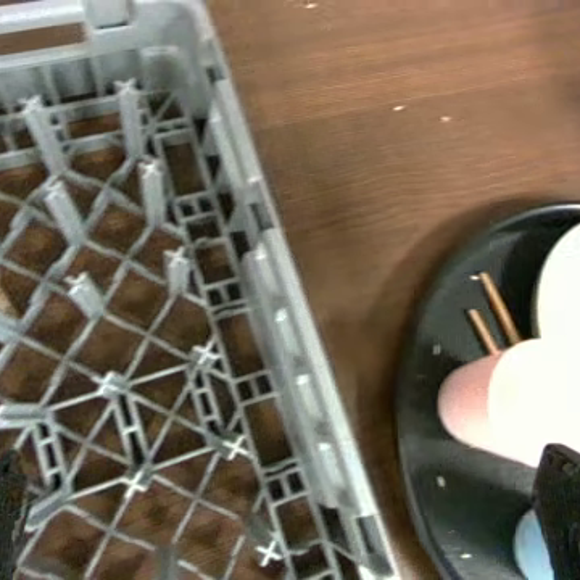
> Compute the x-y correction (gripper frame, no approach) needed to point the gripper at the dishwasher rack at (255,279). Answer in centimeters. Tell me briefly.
Go 1.8 centimeters left and 6.8 centimeters down.
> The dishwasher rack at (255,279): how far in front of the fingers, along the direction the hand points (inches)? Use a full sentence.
To be level with the dishwasher rack at (255,279), the gripper must still advance 9.1 inches.
